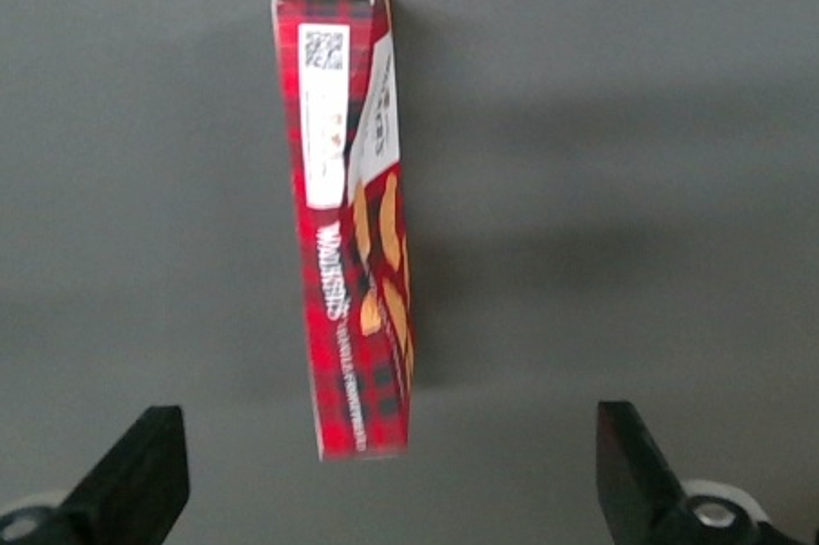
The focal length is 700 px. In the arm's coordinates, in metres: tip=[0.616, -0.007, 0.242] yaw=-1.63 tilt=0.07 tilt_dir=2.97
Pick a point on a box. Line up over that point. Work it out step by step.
Box: pixel (346, 230)
Spot straight below the gripper: (417, 175)
Offset right in the picture ≈ -0.027 m
Offset up in the picture ≈ -0.001 m
Picture right, in the arm's axes = (cos(yaw), sin(yaw)) = (cos(-1.63), sin(-1.63)) = (-0.059, -0.998)
Picture up, in the arm's axes = (-sin(yaw), cos(yaw)) = (0.998, -0.059)
Move = offset right · picture right + offset up · picture up = -0.027 · (-0.059, -0.998) + (-0.001) · (0.998, -0.059) = (0.001, 0.027) m
Goal = tip + move = (0.616, -0.007) + (0.001, 0.027) = (0.617, 0.020) m
Distance to move = √(0.001² + 0.027²) = 0.027 m
Already lined up (within 0.02 m)? 0.027 ≥ 0.02, so no
